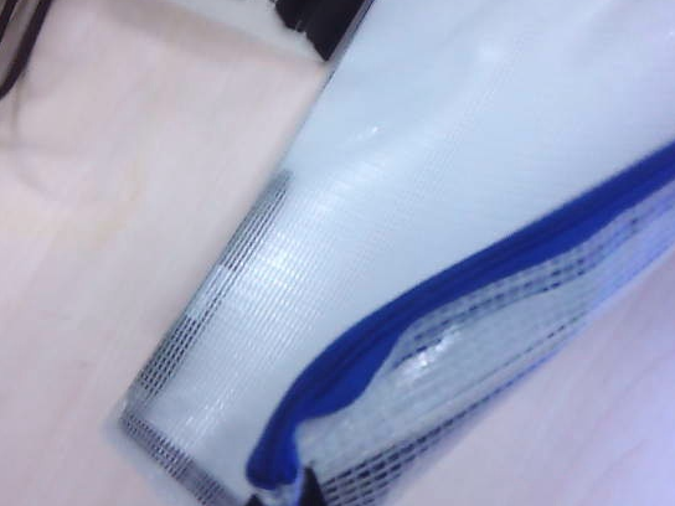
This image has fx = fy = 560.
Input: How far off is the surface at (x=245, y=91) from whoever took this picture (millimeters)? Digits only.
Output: 339
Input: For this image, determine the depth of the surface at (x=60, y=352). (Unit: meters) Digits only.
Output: 0.337
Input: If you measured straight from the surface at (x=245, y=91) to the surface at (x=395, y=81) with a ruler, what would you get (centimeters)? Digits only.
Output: 9.3
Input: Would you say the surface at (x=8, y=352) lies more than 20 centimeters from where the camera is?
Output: Yes
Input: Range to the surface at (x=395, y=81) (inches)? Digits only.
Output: 11.9
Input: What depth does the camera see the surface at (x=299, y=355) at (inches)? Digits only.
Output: 11.4
